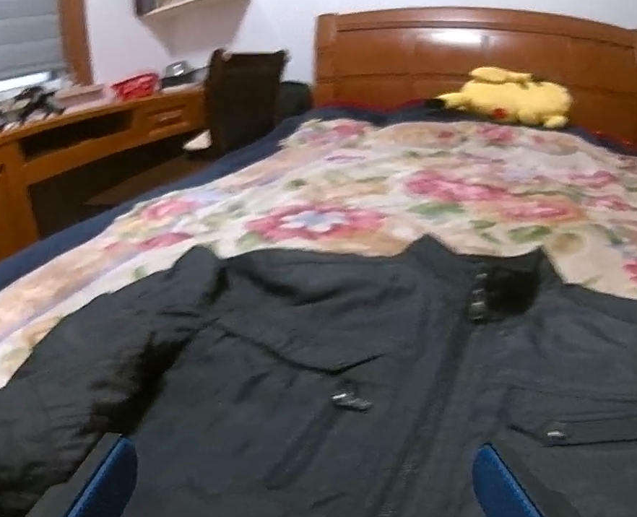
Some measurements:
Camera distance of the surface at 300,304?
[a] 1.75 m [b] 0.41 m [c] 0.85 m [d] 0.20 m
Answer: b
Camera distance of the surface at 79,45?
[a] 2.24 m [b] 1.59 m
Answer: b
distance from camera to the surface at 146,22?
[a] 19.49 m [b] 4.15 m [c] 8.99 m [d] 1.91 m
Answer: d
